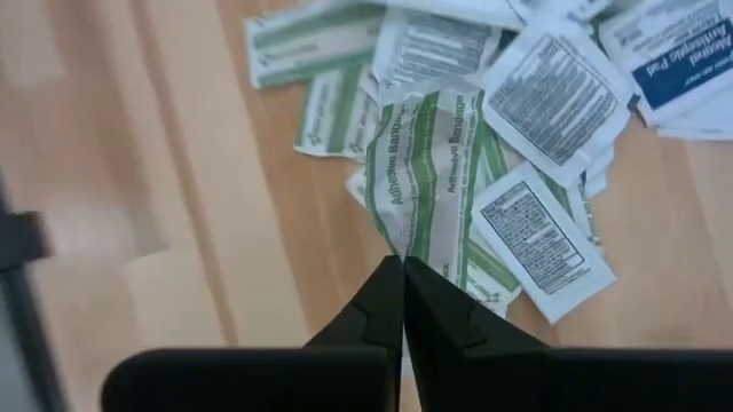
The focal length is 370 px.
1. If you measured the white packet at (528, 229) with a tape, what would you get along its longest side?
62mm or so.
